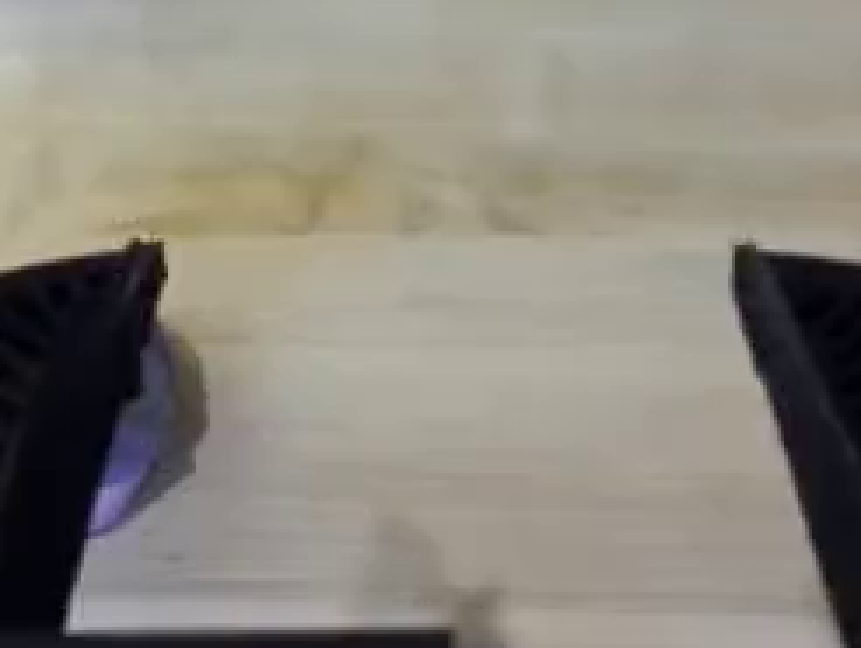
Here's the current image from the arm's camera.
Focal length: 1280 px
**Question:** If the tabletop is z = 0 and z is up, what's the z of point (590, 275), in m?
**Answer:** 0.000 m.

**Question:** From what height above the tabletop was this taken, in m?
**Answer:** 0.419 m.

